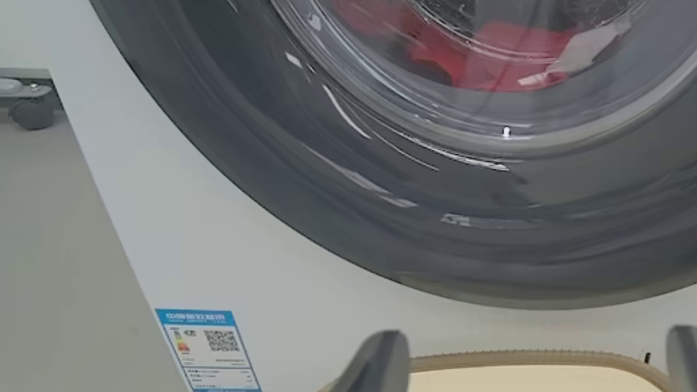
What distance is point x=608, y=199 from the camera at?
about 38.4cm
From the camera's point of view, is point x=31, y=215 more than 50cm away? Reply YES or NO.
YES
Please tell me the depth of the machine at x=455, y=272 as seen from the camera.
about 40.2cm
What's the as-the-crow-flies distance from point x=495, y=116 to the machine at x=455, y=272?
about 10.0cm
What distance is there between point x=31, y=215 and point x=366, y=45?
about 71.7cm
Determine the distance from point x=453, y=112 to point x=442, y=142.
about 2.1cm
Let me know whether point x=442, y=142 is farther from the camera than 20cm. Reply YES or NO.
YES
